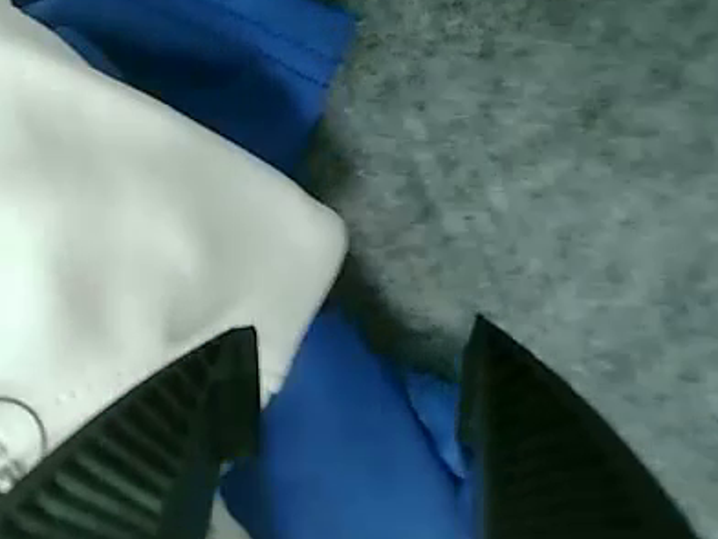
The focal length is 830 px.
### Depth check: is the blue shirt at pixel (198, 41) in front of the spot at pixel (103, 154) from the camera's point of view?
No.

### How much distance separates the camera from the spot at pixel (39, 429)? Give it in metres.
Roughly 0.135 metres.

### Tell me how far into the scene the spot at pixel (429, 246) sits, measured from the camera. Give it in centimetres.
Roughly 20.0 centimetres.

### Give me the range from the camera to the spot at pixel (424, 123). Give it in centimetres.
Roughly 19.0 centimetres.

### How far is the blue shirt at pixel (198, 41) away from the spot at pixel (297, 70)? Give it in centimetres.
Roughly 2.3 centimetres.

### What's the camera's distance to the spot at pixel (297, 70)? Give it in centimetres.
Roughly 18.0 centimetres.

